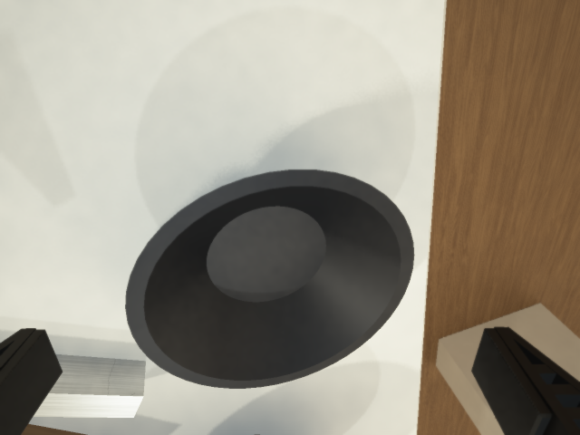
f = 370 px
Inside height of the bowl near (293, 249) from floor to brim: 2 centimeters
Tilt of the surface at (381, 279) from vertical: 42 deg
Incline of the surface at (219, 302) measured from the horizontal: 48 deg
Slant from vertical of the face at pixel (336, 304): 42 deg
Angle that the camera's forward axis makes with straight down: 37 deg
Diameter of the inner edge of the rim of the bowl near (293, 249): 7 centimeters
